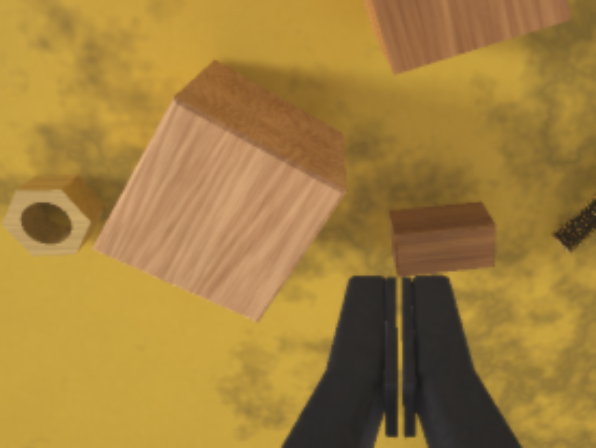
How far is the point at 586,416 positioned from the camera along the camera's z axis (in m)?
0.258

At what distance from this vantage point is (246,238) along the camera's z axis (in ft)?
0.518

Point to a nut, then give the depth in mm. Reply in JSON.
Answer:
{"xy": [41, 225], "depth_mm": 215}

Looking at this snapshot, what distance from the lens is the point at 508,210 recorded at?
0.676 feet

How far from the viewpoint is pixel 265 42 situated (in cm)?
18.1

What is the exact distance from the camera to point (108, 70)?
19.0 centimetres

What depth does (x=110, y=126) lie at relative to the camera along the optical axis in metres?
0.200

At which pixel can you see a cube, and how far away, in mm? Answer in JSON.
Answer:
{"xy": [229, 192], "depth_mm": 151}

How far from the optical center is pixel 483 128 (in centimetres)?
19.0

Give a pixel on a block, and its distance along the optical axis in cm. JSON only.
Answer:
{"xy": [442, 238], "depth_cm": 19.0}

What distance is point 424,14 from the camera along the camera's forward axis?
4.32 inches
